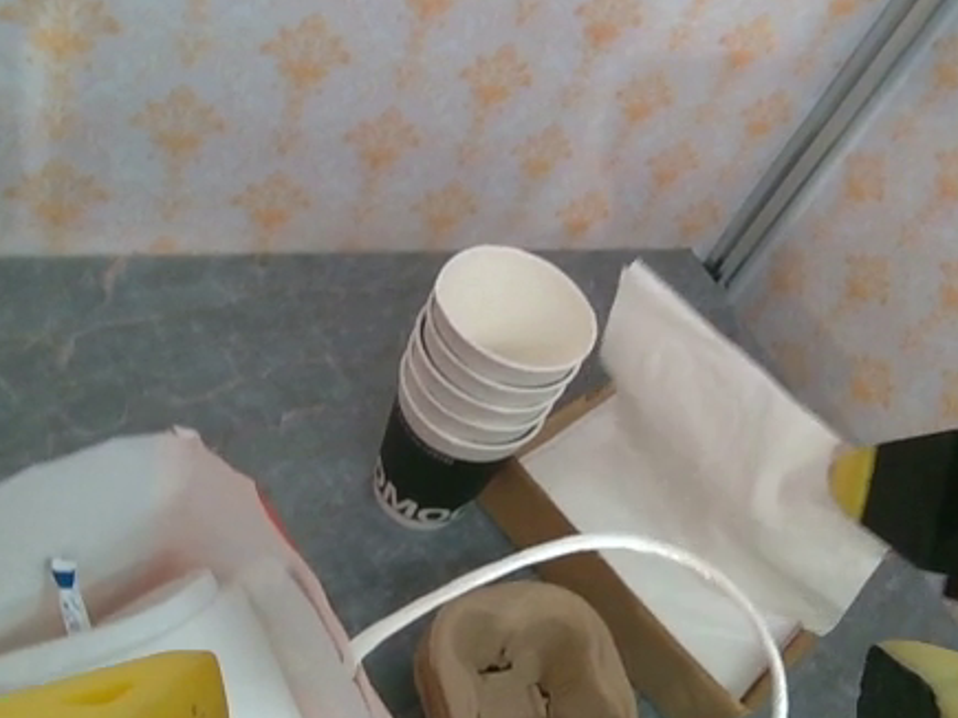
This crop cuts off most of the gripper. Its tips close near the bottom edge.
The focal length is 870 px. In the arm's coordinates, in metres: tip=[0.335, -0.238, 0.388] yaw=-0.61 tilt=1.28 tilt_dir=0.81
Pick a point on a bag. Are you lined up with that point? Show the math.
Bag: pixel (148, 512)
Spot straight below the gripper: below the image
Error right in the image ≈ -0.054 m
Error up in the image ≈ 0.094 m
Image right, in the arm's axes = (cos(yaw), sin(yaw)) = (cos(-0.61), sin(-0.61)) = (0.820, -0.573)
Image up, in the arm's axes = (-sin(yaw), cos(yaw)) = (0.573, 0.820)
Move = error right * image right + error up * image up = -0.054 * (0.820, -0.573) + 0.094 * (0.573, 0.820) = (0.010, 0.108) m
Target = tip + move = (0.335, -0.238) + (0.010, 0.108) = (0.345, -0.130) m
Distance to move = sqrt(0.010^2 + 0.108^2) = 0.108 m
Lined up (within 0.02 m)? 0.108 >= 0.02, so no
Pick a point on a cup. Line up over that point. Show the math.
Cup: pixel (509, 313)
Spot straight below the gripper: below the image
Error right in the image ≈ 0.074 m
Error up in the image ≈ 0.304 m
Image right, in the arm's axes = (cos(yaw), sin(yaw)) = (cos(-0.61), sin(-0.61)) = (0.820, -0.573)
Image up, in the arm's axes = (-sin(yaw), cos(yaw)) = (0.573, 0.820)
Move = error right * image right + error up * image up = 0.074 * (0.820, -0.573) + 0.304 * (0.573, 0.820) = (0.235, 0.207) m
Target = tip + move = (0.335, -0.238) + (0.235, 0.207) = (0.570, -0.031) m
Distance to move = sqrt(0.235^2 + 0.207^2) = 0.313 m
Lined up to begin with (within 0.02 m)? 0.313 >= 0.02, so no
